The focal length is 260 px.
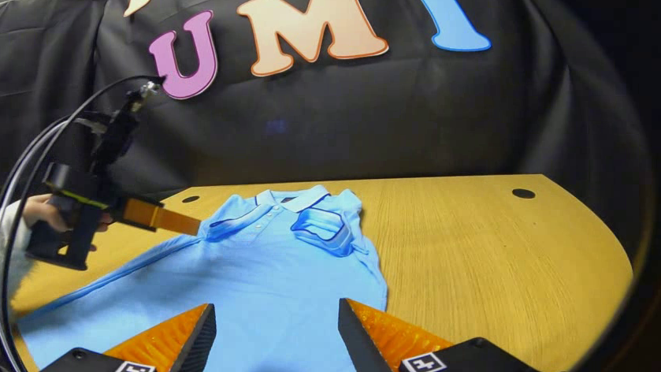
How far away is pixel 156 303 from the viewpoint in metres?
0.219

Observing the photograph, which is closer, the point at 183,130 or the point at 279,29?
the point at 279,29

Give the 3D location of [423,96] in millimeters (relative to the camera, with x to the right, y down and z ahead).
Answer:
(247, -253, 570)

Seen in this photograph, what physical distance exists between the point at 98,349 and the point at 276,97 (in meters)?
0.716

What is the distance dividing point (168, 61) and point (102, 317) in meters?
0.833

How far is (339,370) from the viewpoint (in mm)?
149

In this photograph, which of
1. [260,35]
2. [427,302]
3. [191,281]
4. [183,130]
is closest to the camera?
[427,302]

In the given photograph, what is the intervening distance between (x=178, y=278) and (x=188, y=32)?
2.601 ft

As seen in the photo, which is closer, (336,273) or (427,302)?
(427,302)

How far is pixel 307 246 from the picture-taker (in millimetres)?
354

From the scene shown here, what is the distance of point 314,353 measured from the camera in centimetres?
17.0

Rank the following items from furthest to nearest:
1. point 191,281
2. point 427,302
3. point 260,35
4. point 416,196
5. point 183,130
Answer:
point 183,130
point 260,35
point 416,196
point 191,281
point 427,302

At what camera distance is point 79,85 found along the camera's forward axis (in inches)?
21.11

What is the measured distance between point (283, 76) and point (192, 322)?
0.667 meters

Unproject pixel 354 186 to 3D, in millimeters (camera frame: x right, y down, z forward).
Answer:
(59, 1, 618)

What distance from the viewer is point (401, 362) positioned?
0.070m

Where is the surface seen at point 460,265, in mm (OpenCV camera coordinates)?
(168, 105, 268)

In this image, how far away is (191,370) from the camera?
2.61 inches

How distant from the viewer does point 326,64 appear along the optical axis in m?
0.587

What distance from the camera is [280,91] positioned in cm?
63.2

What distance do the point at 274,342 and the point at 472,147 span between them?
2.141 feet

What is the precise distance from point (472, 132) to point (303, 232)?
1.732 ft

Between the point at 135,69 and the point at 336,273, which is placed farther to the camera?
the point at 135,69
